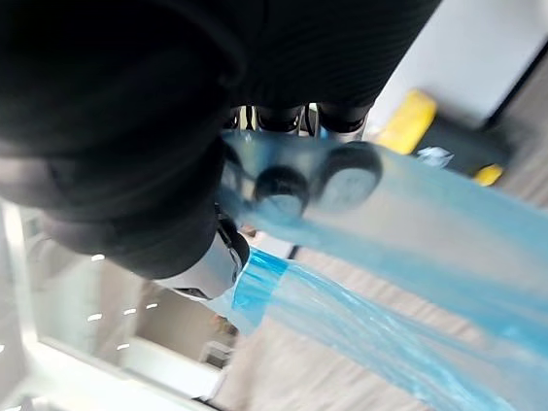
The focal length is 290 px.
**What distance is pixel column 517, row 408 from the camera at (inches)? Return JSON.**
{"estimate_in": 6.2}

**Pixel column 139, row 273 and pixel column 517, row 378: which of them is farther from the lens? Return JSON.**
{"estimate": "pixel column 517, row 378"}

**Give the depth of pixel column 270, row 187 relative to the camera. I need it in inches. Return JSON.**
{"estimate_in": 4.4}

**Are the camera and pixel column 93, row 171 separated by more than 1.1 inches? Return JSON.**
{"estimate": true}

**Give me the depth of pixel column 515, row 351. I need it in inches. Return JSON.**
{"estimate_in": 5.4}

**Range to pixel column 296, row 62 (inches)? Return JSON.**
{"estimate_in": 2.5}

